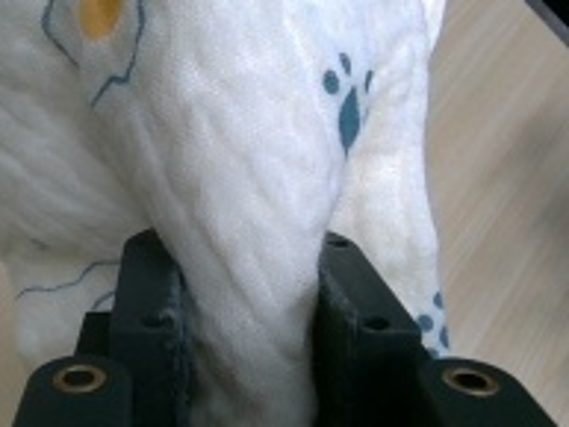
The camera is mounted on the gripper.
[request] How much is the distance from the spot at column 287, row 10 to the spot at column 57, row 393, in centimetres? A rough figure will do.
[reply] Approximately 6 centimeters.
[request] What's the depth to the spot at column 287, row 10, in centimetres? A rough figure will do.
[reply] Approximately 9 centimeters.
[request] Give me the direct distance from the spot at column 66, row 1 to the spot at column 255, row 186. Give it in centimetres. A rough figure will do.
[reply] Approximately 4 centimeters.
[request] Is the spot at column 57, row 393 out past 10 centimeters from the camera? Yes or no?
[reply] No.
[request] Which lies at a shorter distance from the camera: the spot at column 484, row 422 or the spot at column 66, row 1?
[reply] The spot at column 484, row 422.
